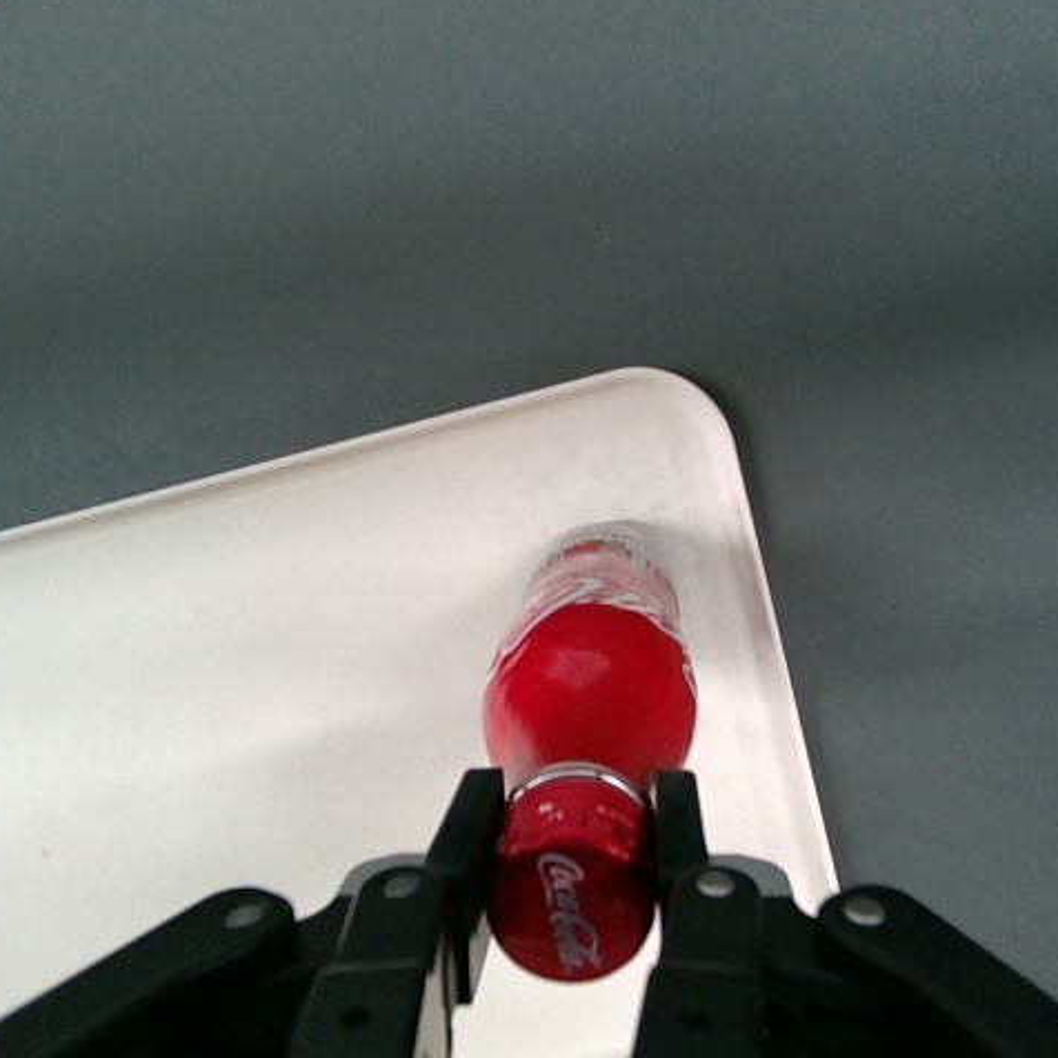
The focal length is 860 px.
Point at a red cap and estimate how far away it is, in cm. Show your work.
Location: (574, 885)
Opposite edges: (572, 765), (572, 981)
Apparent size = 981 − 765 = 216 px
True size ≈ 3.3 cm
Depth = focal length × true size / apparent size = 860 × 3.3 / 216 = 13.1 cm
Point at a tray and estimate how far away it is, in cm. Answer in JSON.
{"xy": [183, 692], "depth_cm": 32.7}
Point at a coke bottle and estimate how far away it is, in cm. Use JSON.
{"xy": [590, 701], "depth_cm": 17.2}
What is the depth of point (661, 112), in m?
0.296
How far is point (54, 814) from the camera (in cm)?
33.5
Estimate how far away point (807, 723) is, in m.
0.319
